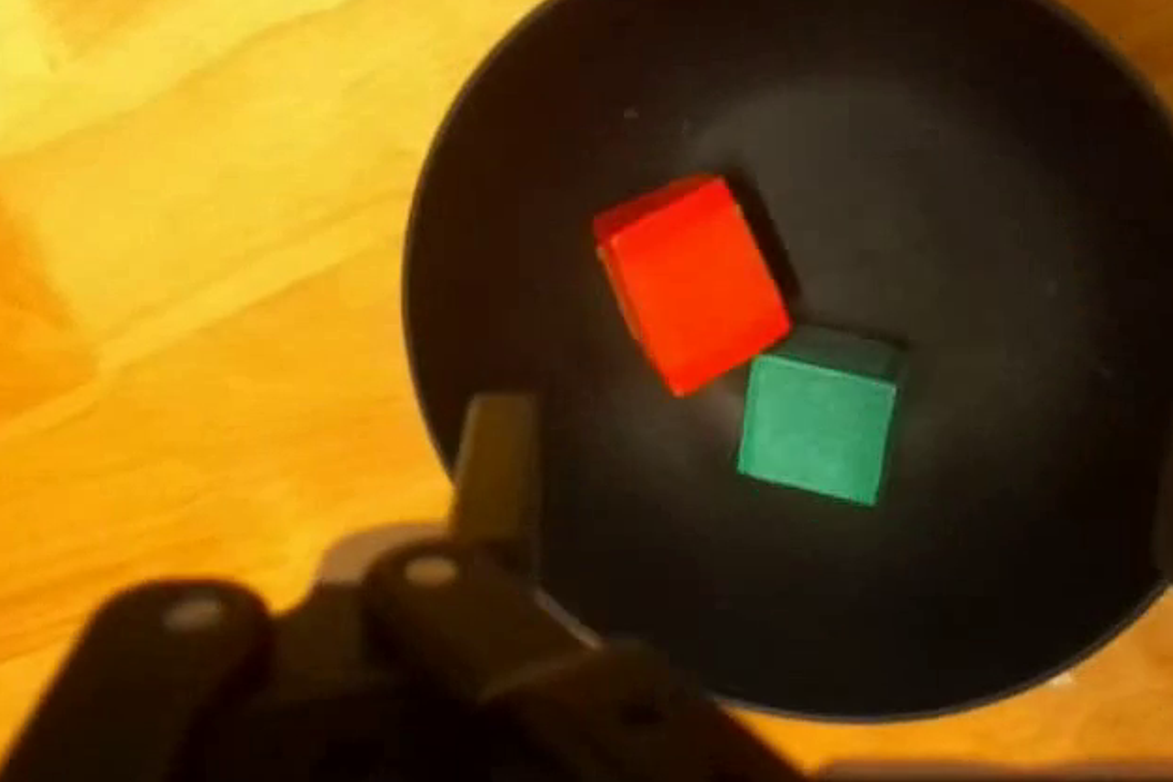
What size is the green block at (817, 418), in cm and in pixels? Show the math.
Physical span ≈ 3.9 cm
Opposite edges: (805, 488), (832, 333)
Apparent span = √((832 - 805)² + (488 - 333)²) = 157 px
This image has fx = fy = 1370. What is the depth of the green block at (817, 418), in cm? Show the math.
Depth = focal length × physical span / apparent span = 1370 × 3.9 / 157 = 34.0 cm
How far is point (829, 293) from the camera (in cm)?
33.7
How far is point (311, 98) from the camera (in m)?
0.369
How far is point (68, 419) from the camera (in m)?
0.443
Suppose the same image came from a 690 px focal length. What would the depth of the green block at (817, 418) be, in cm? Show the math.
Depth = focal length × physical span / apparent span = 690 × 3.9 / 157 = 17.1 cm
